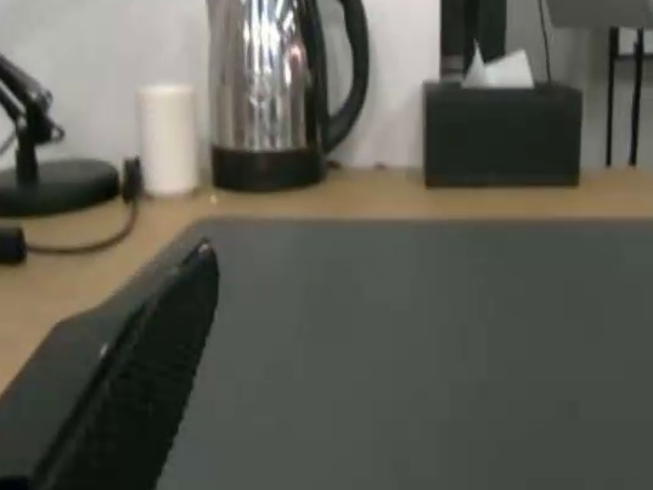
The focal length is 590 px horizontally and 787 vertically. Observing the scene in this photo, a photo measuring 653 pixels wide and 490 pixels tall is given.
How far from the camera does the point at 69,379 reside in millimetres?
87

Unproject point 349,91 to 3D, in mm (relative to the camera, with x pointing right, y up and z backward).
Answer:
(32, 154, -792)

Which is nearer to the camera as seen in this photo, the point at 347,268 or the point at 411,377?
the point at 411,377

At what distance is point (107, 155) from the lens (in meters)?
0.92

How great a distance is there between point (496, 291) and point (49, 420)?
15.80 inches

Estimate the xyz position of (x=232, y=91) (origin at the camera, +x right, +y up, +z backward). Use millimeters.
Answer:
(-110, 139, -726)

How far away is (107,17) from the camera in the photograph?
34.72 inches

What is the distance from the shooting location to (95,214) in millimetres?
696

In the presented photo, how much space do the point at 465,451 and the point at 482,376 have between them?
65mm

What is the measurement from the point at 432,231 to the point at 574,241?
0.449ft

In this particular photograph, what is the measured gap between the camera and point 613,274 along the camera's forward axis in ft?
1.52

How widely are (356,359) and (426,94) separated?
0.42m

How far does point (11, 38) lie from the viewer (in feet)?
2.98

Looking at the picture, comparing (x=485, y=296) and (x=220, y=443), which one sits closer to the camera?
(x=220, y=443)

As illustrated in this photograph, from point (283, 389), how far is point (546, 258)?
10.71 inches

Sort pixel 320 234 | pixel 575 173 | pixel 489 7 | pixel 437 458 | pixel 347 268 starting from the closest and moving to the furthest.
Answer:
pixel 437 458 < pixel 347 268 < pixel 320 234 < pixel 575 173 < pixel 489 7

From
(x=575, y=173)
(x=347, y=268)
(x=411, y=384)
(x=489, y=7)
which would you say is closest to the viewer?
(x=411, y=384)

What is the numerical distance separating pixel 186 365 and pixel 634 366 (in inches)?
12.21

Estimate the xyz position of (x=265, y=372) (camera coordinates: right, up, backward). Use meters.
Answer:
(-0.034, -0.056, -0.366)

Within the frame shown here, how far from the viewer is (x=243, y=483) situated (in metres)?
0.28

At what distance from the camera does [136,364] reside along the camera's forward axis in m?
0.09

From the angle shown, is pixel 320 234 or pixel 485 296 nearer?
pixel 485 296

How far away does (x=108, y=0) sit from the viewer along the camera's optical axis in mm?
876
